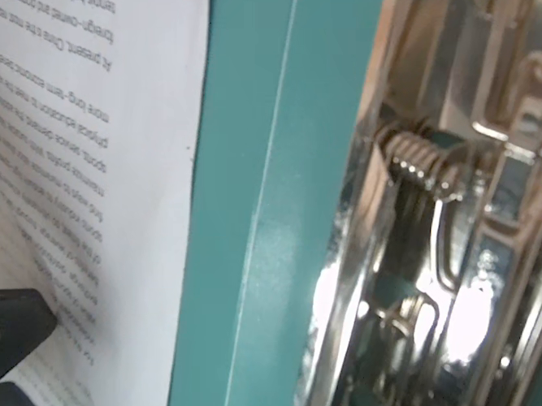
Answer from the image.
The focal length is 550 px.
the silver clip @ (505, 154) depth (centimeters) = 7.1
point (18, 49) vs point (435, 144) farther = point (18, 49)
foreground pick, point (527, 170) vs point (259, 402) = point (527, 170)
point (396, 333) depth (centimeters) = 8.7
